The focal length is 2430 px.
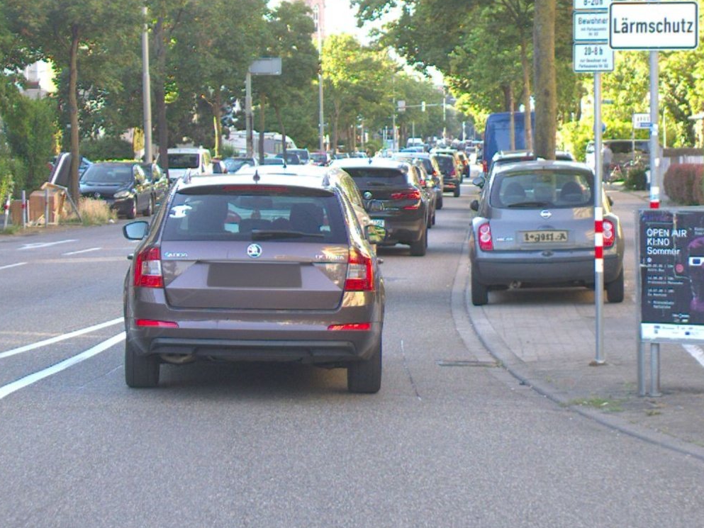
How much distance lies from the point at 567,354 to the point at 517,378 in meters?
1.73

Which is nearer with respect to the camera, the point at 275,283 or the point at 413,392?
the point at 275,283

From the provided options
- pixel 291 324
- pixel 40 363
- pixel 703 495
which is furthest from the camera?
pixel 40 363

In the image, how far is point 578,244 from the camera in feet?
84.1

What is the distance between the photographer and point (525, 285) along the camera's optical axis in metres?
26.0

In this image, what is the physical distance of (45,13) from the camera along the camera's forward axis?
57616 mm

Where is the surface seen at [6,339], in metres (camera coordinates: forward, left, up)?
(20.42, 2.91, -0.63)

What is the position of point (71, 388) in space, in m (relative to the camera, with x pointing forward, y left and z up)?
(16.51, 1.91, -0.85)

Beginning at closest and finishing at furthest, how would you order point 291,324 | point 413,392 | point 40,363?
point 291,324, point 413,392, point 40,363

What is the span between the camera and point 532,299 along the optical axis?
88.7 feet

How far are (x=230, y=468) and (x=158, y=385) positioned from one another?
3395 millimetres

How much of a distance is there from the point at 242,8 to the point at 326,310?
59433 mm

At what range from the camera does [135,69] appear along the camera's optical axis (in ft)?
240

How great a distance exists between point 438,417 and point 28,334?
22.6 ft

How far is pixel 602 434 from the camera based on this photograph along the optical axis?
576 inches

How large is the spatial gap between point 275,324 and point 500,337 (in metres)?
6.85

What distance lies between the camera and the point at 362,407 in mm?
15800

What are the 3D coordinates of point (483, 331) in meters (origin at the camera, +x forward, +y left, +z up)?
(22.98, -1.24, -0.63)

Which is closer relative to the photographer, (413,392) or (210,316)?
(210,316)

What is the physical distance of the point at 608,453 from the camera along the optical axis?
1368 centimetres

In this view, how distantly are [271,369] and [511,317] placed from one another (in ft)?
31.1

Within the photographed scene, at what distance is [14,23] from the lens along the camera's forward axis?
189 ft
